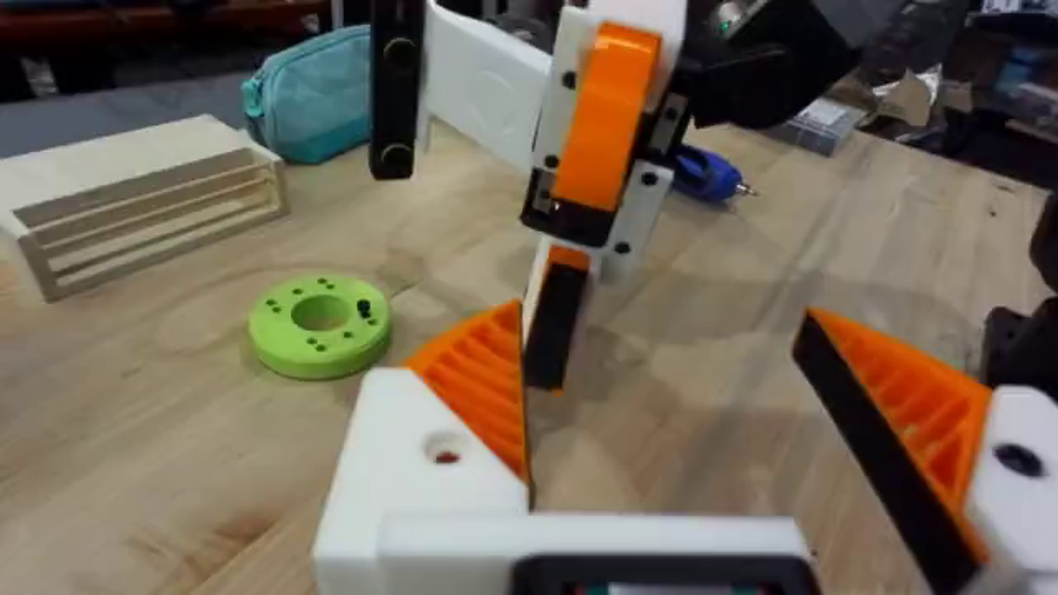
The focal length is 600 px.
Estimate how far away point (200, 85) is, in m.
1.388
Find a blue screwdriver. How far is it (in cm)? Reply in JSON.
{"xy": [711, 174], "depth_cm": 60.3}
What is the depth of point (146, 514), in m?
0.293
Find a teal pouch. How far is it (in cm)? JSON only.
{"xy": [313, 91], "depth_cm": 57.8}
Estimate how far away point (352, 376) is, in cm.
38.0
